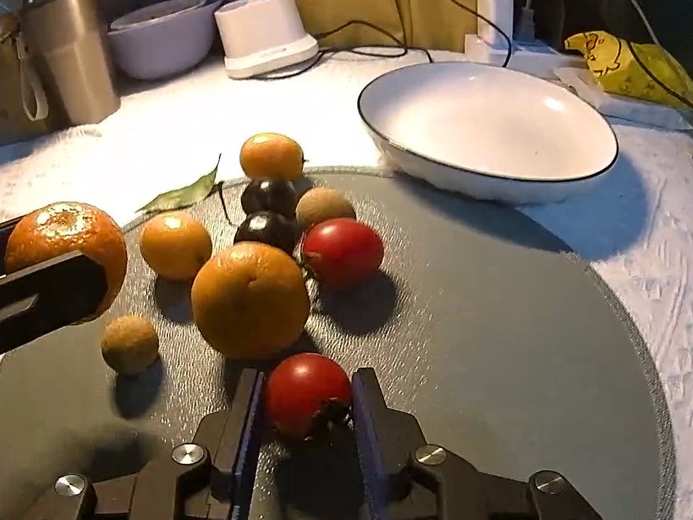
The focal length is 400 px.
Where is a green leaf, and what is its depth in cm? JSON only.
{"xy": [182, 195], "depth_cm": 24.0}
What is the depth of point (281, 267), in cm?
13.7
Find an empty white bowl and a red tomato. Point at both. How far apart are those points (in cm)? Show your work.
Empty white bowl: at (486, 130), depth ≈ 24.8 cm
Red tomato: at (305, 393), depth ≈ 10.9 cm
Difference across the image ≈ 18.6 cm
Depth difference = 24.8 - 10.9 = 13.9 cm
Total distance = √(difference across the image² + depth difference²) = √(18.6² + 13.9²) = 23.2 cm
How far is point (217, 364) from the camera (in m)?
0.16
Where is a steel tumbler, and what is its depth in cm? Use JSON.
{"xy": [70, 52], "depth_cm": 29.1}
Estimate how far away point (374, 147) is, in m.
0.25
